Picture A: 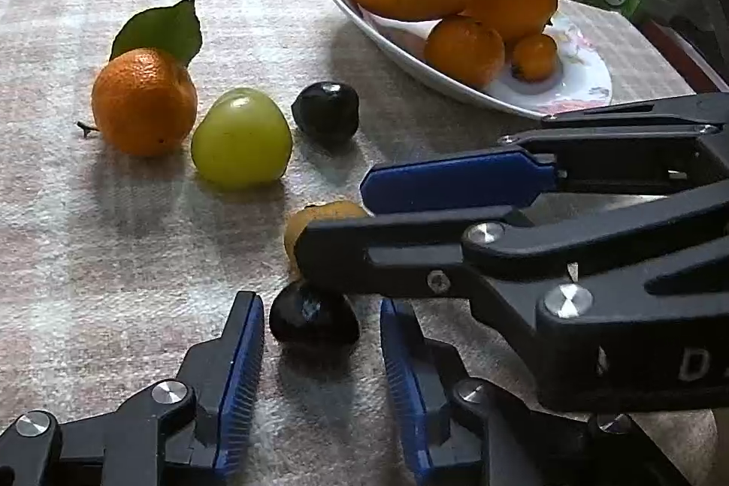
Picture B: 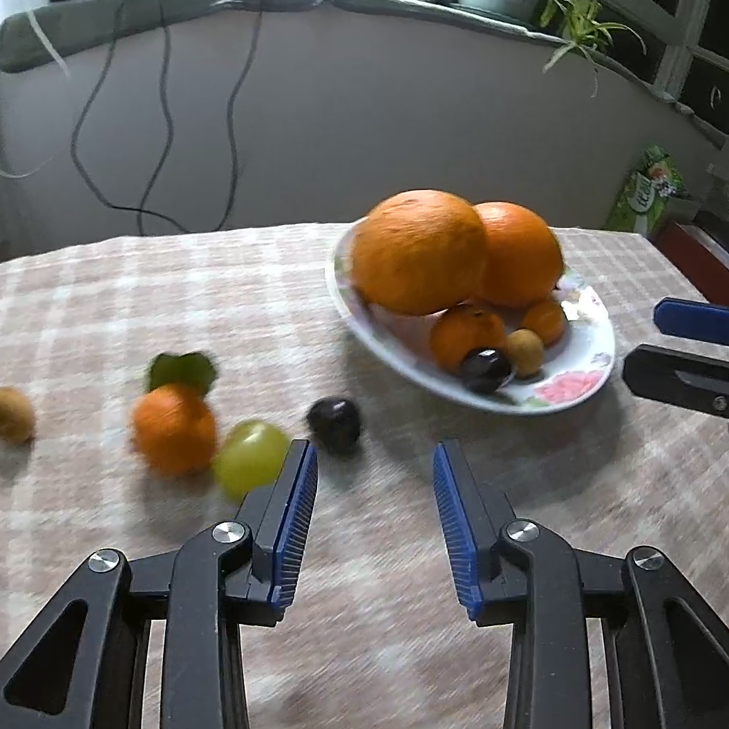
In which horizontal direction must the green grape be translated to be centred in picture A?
right
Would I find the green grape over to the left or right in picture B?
left
